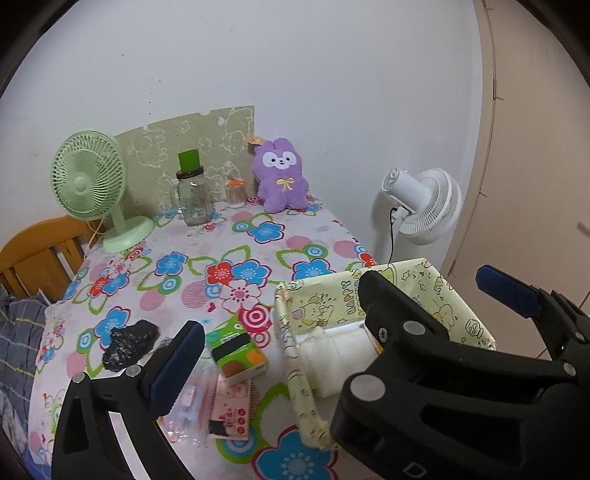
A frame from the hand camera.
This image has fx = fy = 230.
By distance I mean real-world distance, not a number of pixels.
Q: Judging from the image, how far is pixel (156, 92) from pixel (463, 137)? No need to be exact.
A: ~49 inches
Q: Judging from the image, how far is pixel (469, 240) from pixel (460, 295)? No need to be exact.
A: ~13 inches
Q: Judging from the image, how far is pixel (423, 280) from pixel (251, 254)? No need to be exact.
A: ~12 inches
Q: Please identify which of pixel (463, 137) and pixel (469, 240) is nearest the camera.
A: pixel (463, 137)
